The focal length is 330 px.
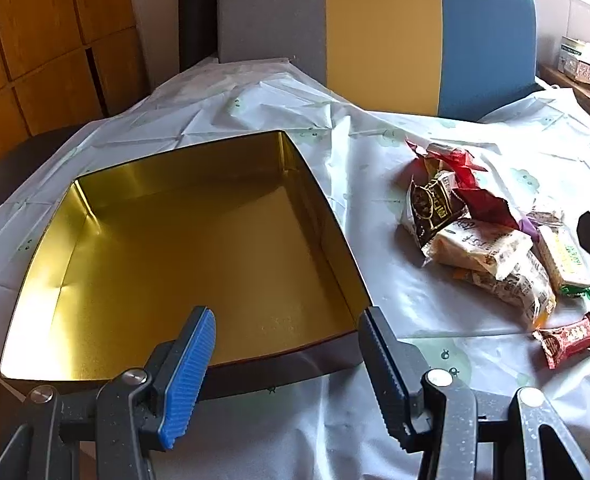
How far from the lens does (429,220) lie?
0.950ft

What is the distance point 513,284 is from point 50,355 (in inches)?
16.12

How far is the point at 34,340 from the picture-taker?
0.212 m

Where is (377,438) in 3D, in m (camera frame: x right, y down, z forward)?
(0.054, 0.128, 0.182)

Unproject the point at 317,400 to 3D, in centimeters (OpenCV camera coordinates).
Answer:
(1.6, 10.8, 20.5)

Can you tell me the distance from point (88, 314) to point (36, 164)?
505 mm

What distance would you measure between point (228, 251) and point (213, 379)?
5.83 inches

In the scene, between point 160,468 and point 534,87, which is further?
point 534,87

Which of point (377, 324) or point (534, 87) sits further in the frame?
point (534, 87)

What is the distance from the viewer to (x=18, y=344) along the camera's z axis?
7.35 inches

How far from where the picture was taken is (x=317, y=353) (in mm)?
184

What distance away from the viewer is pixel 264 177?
390 millimetres

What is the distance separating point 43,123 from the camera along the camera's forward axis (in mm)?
786

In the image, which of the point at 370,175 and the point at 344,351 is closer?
the point at 344,351

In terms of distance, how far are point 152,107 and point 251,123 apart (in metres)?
0.322

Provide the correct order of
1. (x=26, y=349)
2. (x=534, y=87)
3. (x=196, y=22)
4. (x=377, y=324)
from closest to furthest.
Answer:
1. (x=377, y=324)
2. (x=26, y=349)
3. (x=534, y=87)
4. (x=196, y=22)

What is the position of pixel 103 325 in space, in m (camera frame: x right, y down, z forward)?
(-0.168, 0.077, 0.250)

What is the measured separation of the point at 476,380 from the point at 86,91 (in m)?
1.342

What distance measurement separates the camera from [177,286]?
28.0cm

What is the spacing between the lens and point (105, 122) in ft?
2.008

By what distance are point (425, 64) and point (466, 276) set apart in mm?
896

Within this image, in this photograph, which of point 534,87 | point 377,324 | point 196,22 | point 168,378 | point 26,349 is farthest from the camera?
point 196,22

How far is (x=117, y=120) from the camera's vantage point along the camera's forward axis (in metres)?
0.614
